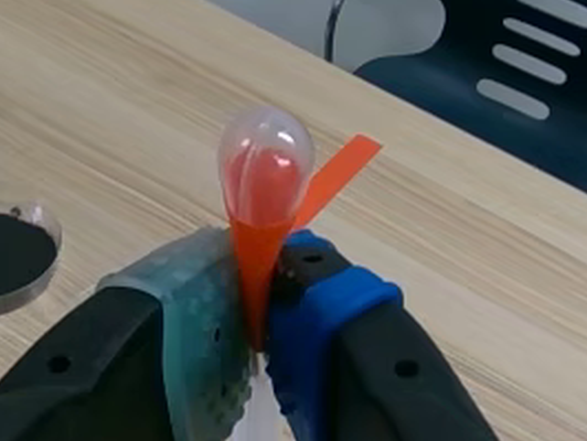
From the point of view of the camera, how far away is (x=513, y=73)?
1.20m

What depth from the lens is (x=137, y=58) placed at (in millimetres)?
605

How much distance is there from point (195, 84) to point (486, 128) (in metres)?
0.65

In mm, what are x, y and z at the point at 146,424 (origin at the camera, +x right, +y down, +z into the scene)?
(-16, 23, 97)

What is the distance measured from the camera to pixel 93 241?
47.1cm

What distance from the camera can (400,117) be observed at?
0.62 m

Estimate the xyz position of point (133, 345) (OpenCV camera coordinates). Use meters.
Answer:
(-0.017, 0.013, 0.093)

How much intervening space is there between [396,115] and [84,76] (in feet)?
0.71

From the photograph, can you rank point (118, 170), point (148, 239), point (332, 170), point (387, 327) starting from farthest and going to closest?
point (332, 170), point (118, 170), point (148, 239), point (387, 327)

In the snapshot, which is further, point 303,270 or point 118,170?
point 118,170

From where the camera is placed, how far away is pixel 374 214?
53.6cm

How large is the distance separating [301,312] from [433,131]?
1.721 ft

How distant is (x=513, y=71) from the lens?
119.7cm

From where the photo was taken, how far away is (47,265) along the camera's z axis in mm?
445

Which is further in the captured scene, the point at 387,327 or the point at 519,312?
the point at 519,312

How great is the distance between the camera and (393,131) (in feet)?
1.99

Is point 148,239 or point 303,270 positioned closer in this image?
point 303,270

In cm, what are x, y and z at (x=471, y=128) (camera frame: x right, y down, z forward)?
(23.9, -12.2, 115.3)

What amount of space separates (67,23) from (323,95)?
187 millimetres

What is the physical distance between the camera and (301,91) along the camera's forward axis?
2.026ft

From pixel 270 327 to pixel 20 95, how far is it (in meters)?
0.47

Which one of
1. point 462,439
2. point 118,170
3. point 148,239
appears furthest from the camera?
point 118,170

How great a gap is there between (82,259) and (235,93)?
0.617 feet
